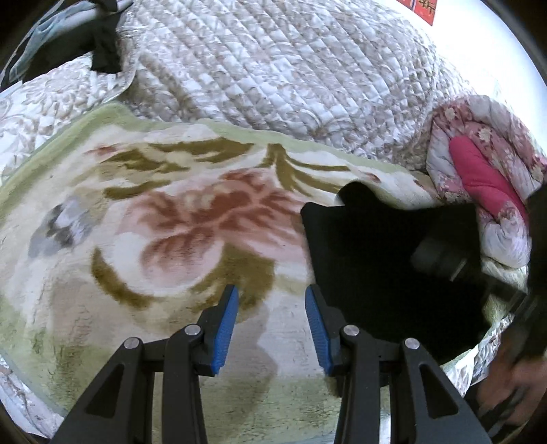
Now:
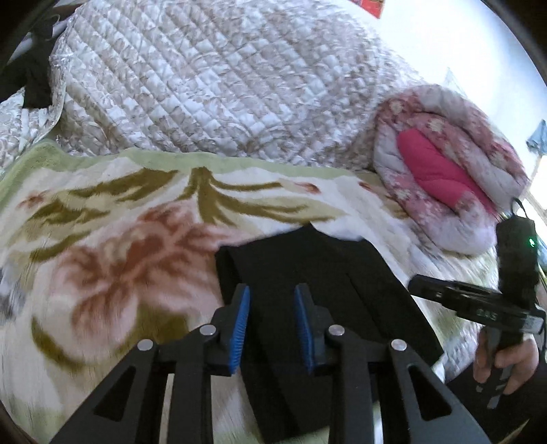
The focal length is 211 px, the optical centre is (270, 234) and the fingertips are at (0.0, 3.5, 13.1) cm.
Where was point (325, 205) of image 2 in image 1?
[386, 192]
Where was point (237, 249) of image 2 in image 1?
[326, 210]
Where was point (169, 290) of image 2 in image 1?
[257, 238]
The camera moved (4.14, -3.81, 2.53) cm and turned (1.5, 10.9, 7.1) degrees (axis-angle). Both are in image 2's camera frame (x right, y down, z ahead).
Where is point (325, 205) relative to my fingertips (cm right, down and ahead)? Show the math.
Match in image 1: (386, 192)
Lens distortion: too large to triangulate
Depth ≈ 34.6 cm
Right of the camera ≈ 9.4 cm
Down from the camera ≈ -5.1 cm
From the fingertips = (right, down, depth) - fingertips = (9.4, -5.1, 34.6) - (0.0, 3.5, 13.1) = (9.4, -8.6, 21.5) cm
Between the fingers? no
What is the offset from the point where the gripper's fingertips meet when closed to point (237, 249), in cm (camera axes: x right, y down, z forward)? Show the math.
Match in image 1: (326, 210)
Lens distortion: small
Corrected for the turn = (326, 210) rotated by (-1.5, -10.9, -7.1) degrees = (282, 212)
Shift in x = 282 - 237 = 45 px
Pixels from centre = 282 - 270 = 12 px
Depth = (focal length · move right - pixels from centre · move ahead) / shift = (211 · 4.14 - 12 · 2.53) / 45 = (873.54 - 30.36) / 45 = 843.18 / 45 = 18.7 cm
Right of the camera = (x - centre x) · depth / focal length = (237 - 270) · 18.7 / 211 = -2.9 cm
Down from the camera = (y - centre y) · depth / focal length = (249 - 234) · 18.7 / 211 = 1.3 cm
From the fingertips = (right, down, depth) - fingertips = (-2.9, 1.3, 18.7) - (0.0, 3.5, 13.1) = (-2.9, -2.2, 5.6) cm
Between the fingers? no
